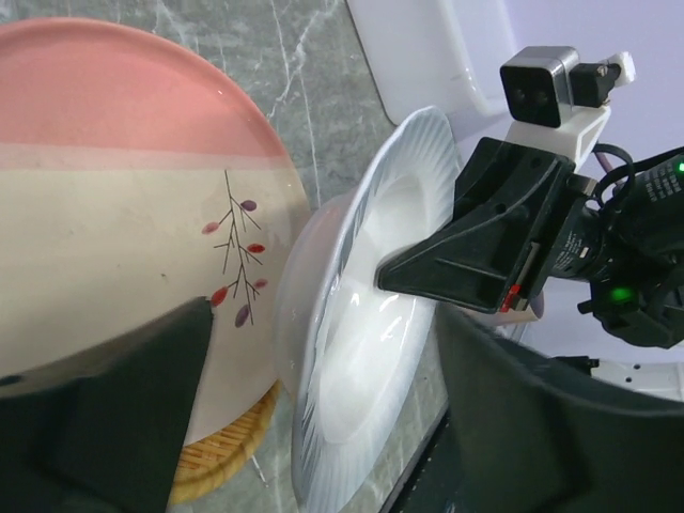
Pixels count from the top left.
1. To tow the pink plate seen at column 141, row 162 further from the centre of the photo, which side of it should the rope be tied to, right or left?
left
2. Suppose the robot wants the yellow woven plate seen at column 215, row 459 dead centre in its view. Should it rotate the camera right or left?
left
